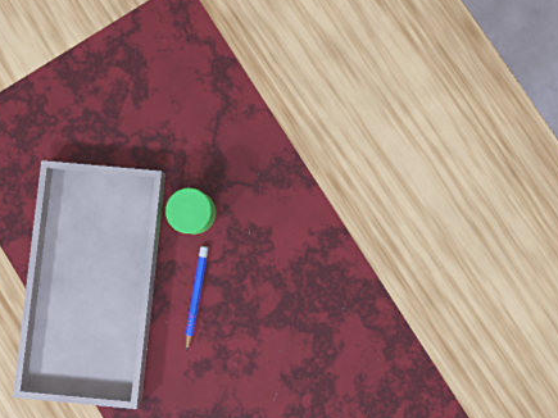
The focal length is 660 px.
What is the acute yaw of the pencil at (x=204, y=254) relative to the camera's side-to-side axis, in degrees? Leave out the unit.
81
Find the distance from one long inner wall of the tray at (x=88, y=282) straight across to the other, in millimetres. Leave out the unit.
108
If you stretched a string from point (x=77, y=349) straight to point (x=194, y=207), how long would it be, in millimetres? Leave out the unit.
190
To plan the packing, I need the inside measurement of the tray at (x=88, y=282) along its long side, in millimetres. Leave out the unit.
220
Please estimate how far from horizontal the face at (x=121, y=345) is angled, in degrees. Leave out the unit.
0
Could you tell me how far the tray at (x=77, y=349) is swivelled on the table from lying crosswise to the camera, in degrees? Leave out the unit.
85
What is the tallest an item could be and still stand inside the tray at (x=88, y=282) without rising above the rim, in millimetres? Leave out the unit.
17
